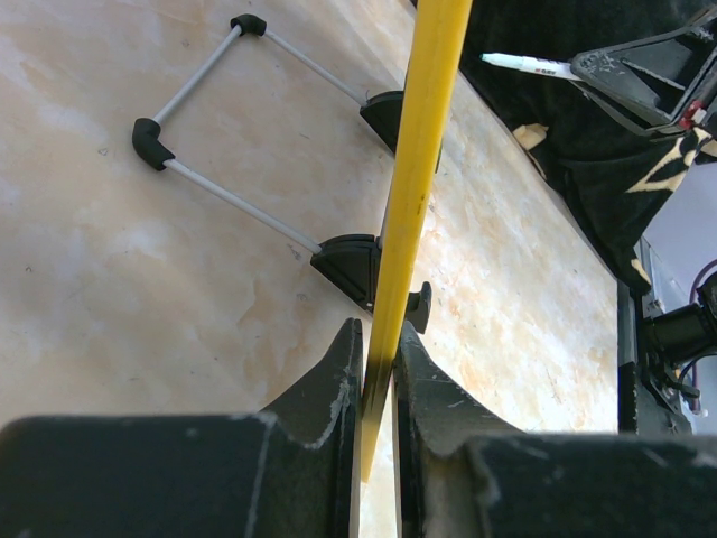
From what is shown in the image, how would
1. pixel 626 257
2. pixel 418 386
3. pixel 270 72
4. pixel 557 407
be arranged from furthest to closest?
pixel 626 257 → pixel 557 407 → pixel 270 72 → pixel 418 386

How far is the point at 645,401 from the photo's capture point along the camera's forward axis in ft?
1.598

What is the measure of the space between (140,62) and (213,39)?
0.061 m

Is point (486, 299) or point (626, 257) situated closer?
point (486, 299)

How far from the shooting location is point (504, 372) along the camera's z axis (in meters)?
0.341

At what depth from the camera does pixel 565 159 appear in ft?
1.951

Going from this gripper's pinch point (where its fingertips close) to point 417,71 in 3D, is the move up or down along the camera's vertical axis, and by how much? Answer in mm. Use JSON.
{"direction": "up", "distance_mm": 50}

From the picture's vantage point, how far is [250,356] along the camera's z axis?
0.695 feet

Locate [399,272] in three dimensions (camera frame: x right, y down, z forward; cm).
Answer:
(0.8, 0.1, 9.8)

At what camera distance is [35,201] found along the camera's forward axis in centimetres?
18.2

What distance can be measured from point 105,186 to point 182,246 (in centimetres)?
3.8

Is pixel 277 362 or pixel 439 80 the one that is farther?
pixel 277 362

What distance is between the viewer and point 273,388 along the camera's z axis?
21.3cm

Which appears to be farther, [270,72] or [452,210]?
[452,210]

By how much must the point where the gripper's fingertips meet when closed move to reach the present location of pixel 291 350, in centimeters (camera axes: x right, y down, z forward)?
(-3.7, 1.9, 7.9)

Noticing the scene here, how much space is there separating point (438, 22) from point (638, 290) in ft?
2.225

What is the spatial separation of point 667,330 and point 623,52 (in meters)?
0.364

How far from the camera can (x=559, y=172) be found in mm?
607

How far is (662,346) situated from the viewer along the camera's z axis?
0.559 meters

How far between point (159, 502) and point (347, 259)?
0.227 m

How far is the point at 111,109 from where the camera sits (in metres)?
0.222

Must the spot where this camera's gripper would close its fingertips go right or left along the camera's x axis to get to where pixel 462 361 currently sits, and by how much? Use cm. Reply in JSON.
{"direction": "right", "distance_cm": 6.2}

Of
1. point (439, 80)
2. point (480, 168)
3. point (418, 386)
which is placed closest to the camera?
point (439, 80)

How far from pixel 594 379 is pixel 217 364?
1.216 ft

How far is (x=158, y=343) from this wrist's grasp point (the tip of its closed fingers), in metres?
0.092

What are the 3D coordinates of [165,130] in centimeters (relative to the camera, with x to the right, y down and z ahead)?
(-9.3, -6.7, 23.7)

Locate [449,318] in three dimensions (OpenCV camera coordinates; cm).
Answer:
(6.2, 3.4, 32.6)
